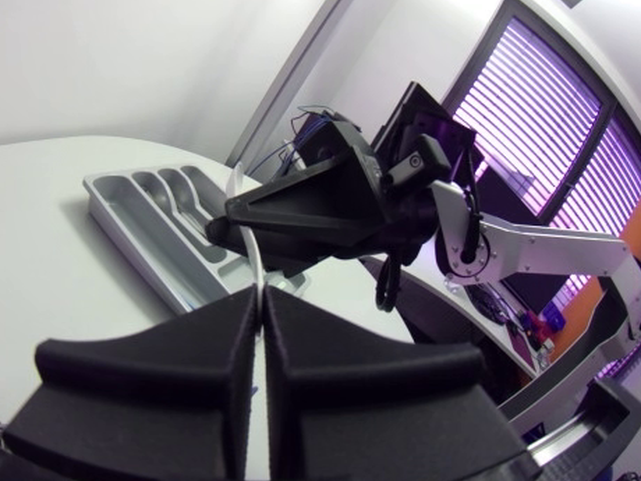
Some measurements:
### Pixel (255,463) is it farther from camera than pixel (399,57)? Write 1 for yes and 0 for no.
0

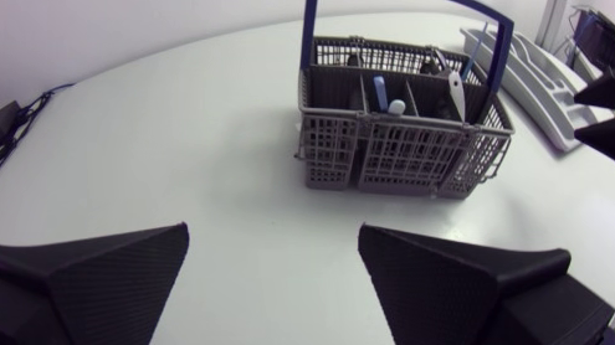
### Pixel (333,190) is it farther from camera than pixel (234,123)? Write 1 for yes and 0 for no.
0

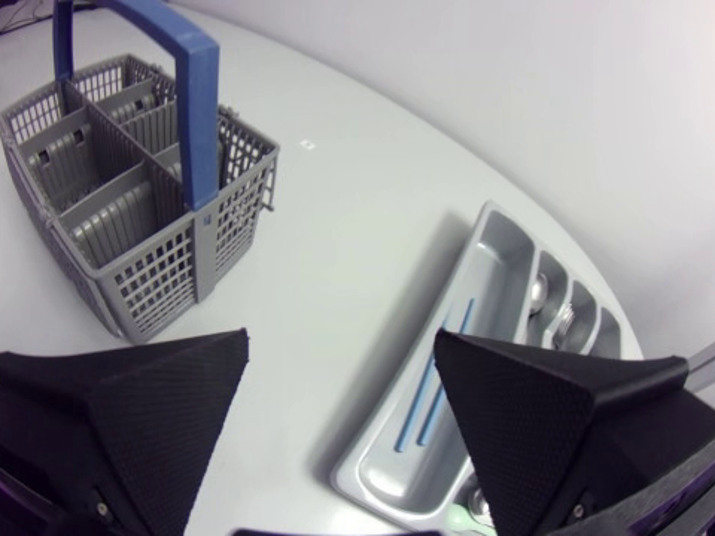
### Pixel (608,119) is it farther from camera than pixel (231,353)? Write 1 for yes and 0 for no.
1

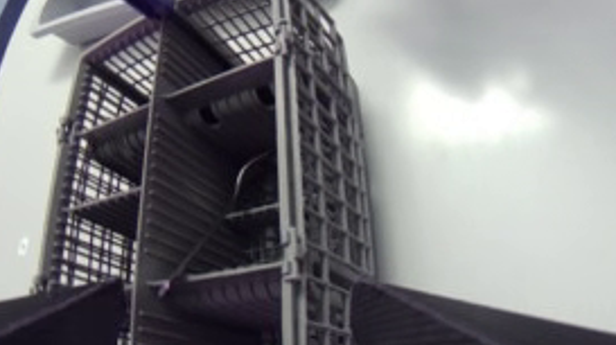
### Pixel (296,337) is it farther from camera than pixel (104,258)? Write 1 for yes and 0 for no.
0

